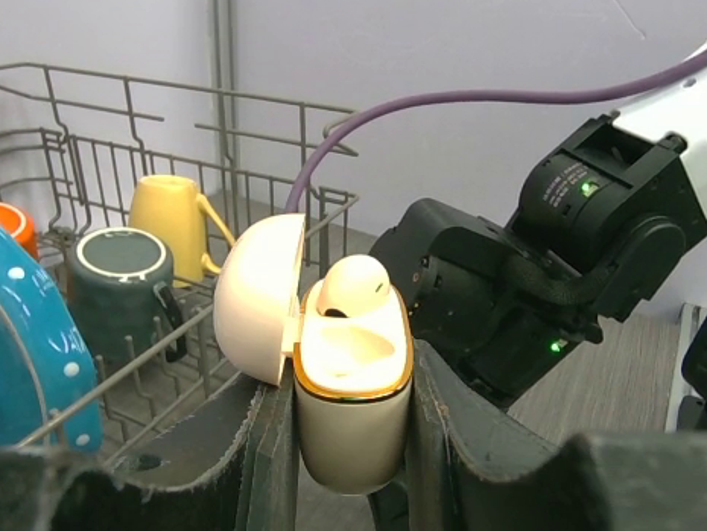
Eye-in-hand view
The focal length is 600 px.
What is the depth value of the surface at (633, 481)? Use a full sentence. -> The surface at (633, 481) sits 3.2cm from the camera.
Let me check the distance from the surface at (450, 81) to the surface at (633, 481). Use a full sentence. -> Between the surface at (450, 81) and the surface at (633, 481), the distance is 79.4cm.
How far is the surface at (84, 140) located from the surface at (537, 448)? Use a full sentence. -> The surface at (84, 140) and the surface at (537, 448) are 73.4cm apart.
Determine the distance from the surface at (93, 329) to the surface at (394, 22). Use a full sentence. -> A straight line from the surface at (93, 329) to the surface at (394, 22) would be 54.3cm long.
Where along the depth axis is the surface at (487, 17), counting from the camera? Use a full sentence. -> The surface at (487, 17) sits 72.7cm from the camera.
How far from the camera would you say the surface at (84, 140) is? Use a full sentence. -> The photo places the surface at (84, 140) at a depth of 70.6cm.
